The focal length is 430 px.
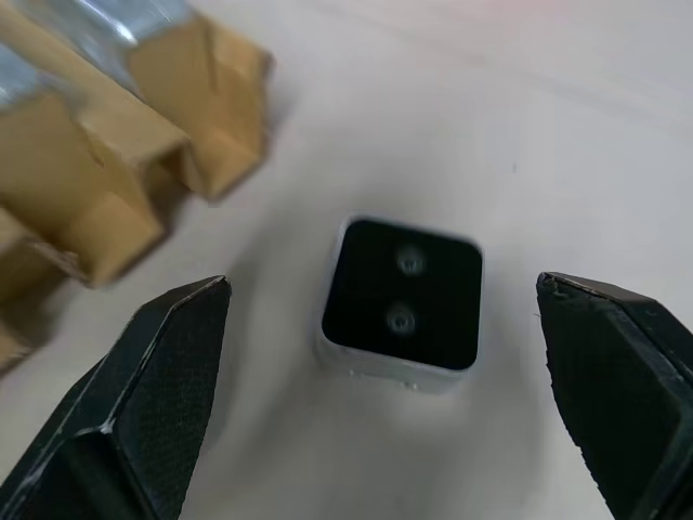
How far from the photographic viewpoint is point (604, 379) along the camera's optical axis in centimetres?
7.2

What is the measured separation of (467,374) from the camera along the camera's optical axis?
4.28 inches

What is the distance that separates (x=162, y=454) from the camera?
6.5cm

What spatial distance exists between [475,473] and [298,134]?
0.127 meters

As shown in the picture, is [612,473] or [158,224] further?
[158,224]

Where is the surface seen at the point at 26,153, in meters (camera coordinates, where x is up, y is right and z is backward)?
(0.025, -0.077, -0.103)

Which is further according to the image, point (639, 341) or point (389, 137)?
point (389, 137)

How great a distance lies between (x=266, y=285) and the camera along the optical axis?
0.429ft

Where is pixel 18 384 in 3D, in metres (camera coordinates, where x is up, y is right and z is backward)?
(-0.034, -0.084, -0.109)

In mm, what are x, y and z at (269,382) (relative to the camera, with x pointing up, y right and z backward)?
(-35, -20, -116)

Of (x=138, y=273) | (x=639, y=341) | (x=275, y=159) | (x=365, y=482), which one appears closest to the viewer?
(x=639, y=341)

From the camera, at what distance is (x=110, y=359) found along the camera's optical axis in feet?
0.209

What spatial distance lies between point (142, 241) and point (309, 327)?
0.054m

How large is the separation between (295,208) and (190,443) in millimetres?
88

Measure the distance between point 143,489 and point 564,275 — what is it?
8.9 cm

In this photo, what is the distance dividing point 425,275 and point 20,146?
107 mm

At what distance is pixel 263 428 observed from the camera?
110 mm

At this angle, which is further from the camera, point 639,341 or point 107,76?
point 107,76

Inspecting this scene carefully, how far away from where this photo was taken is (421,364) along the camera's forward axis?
107mm

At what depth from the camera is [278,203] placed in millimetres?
147

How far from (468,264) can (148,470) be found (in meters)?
0.094

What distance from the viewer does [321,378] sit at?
119 mm

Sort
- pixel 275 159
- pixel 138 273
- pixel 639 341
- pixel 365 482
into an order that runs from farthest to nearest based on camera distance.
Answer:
1. pixel 275 159
2. pixel 138 273
3. pixel 365 482
4. pixel 639 341
